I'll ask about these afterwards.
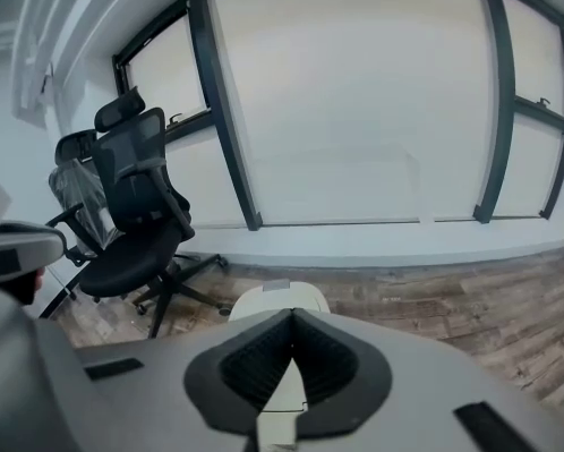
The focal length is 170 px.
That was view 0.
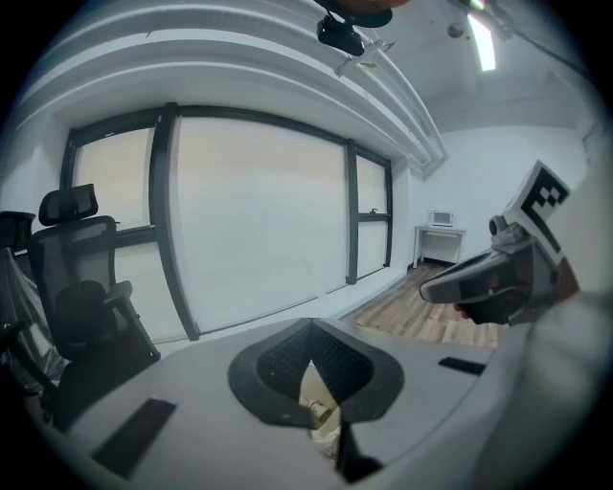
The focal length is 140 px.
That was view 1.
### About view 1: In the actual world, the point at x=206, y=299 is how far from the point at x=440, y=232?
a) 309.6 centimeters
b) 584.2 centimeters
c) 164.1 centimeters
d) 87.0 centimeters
a)

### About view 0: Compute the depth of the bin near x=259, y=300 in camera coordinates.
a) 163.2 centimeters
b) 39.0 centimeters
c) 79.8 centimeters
b)

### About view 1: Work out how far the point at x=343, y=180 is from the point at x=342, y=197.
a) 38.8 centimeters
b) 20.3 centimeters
b)

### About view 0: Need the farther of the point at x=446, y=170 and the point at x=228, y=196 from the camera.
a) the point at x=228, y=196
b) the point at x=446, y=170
a)

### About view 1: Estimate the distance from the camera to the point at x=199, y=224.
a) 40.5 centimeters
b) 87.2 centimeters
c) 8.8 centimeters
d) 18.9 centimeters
b)

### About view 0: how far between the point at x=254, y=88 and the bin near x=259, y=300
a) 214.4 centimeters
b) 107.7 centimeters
b)

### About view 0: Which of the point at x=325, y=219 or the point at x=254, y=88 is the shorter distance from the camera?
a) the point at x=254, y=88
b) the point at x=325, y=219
a)

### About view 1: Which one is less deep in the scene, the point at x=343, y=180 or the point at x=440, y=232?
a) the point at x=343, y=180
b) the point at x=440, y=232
a)

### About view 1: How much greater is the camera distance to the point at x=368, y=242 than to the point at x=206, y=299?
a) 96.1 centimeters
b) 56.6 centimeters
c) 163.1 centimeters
a)

